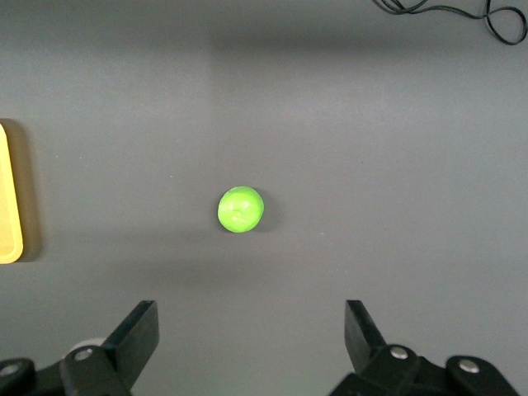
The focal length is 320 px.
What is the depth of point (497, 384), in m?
0.09
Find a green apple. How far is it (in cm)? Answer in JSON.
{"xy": [241, 210], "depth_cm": 51.1}
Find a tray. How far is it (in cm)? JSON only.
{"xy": [9, 239], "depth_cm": 59.8}
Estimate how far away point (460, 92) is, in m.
0.54
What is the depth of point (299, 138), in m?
0.56
